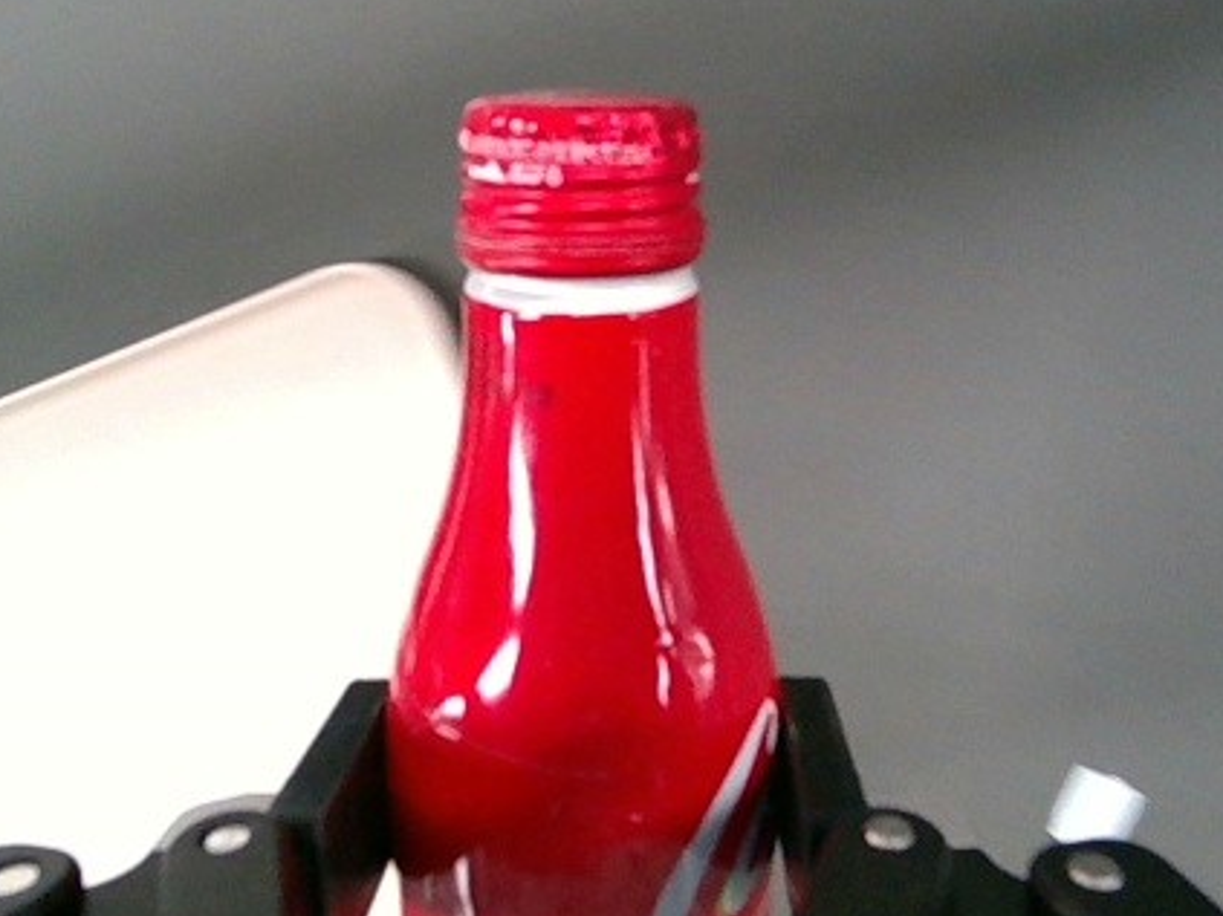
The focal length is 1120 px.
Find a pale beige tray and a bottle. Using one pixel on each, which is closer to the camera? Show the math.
Pale beige tray: pixel (62, 622), depth ≈ 45.1 cm
Bottle: pixel (582, 718), depth ≈ 12.1 cm
Depths: 12.1 < 45.1
Closer to the camera: bottle
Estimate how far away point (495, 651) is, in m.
0.12
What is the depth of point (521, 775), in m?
0.12
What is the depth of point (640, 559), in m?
0.12
